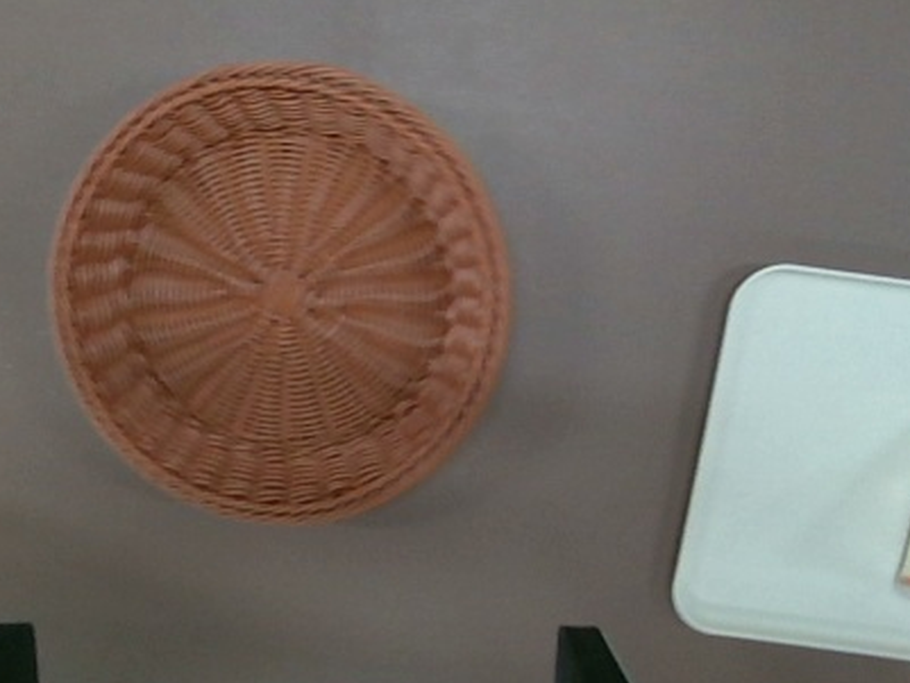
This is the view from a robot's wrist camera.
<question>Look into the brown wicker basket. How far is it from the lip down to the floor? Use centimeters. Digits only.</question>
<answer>4.5</answer>
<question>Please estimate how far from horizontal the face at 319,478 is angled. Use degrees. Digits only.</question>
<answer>49</answer>
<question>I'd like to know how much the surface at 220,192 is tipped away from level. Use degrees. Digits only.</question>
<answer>2</answer>
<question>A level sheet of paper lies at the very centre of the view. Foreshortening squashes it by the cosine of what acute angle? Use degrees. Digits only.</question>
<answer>10</answer>
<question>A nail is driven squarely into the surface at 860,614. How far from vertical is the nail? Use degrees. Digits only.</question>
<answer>0</answer>
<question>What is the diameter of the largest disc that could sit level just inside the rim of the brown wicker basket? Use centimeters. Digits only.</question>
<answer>27.4</answer>
